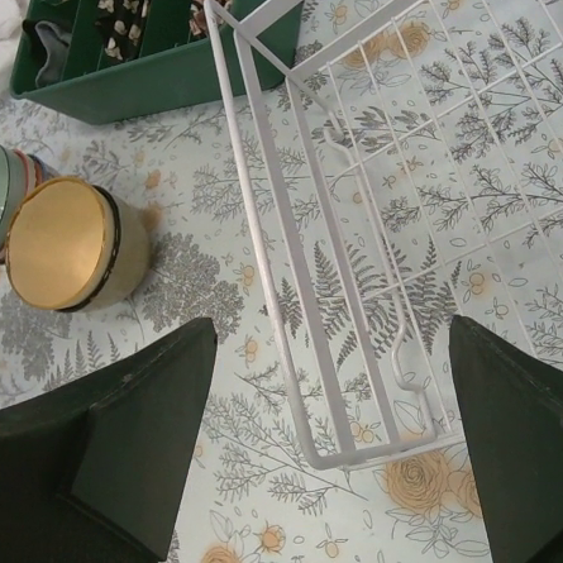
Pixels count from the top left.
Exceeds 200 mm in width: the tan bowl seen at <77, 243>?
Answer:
No.
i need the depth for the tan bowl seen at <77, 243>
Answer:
It's about 395 mm away.
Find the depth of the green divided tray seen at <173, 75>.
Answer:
Depth: 409 mm.
